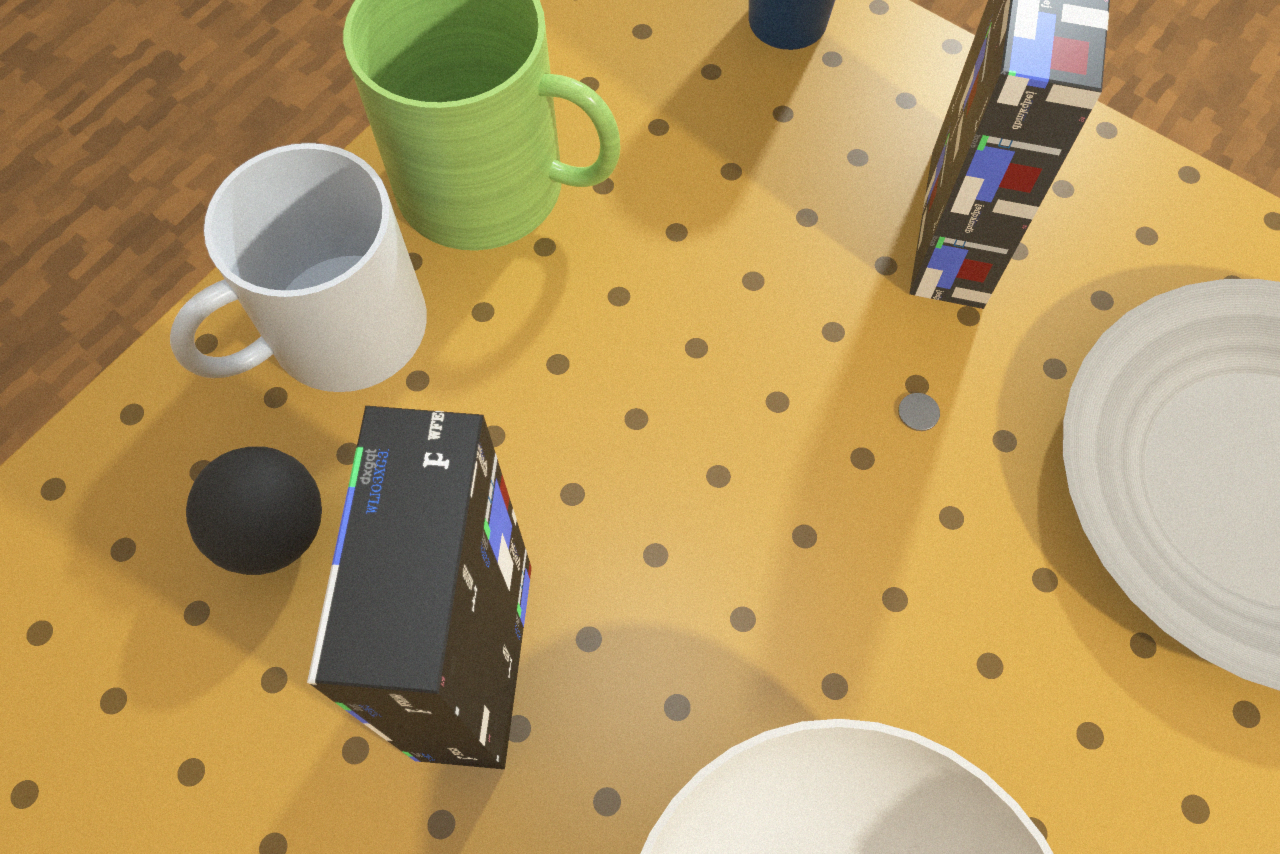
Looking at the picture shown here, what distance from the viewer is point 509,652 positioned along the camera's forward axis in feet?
1.506

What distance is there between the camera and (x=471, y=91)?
0.598 metres

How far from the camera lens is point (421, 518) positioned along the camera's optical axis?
34.3 cm

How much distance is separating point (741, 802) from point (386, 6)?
15.39 inches

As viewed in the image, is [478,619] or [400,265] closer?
[478,619]

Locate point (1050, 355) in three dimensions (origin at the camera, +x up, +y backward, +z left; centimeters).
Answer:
(3.6, -55.4, -20.4)

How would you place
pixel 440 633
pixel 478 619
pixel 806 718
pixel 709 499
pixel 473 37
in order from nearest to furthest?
pixel 440 633, pixel 478 619, pixel 806 718, pixel 709 499, pixel 473 37

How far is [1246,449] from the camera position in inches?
20.79

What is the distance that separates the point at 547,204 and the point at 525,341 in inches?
3.05

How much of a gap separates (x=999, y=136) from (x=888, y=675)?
0.233 m

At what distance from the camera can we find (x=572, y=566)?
510mm

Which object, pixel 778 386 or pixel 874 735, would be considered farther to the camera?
pixel 778 386

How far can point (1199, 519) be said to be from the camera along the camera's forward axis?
20.23 inches

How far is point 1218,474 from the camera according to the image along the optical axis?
1.716 ft

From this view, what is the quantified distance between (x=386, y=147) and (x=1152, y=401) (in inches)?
15.19

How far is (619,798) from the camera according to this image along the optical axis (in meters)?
0.468

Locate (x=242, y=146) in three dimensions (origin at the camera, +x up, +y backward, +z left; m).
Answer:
(0.379, -1.502, 0.536)

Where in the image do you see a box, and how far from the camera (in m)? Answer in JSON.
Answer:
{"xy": [1006, 140], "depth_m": 0.453}
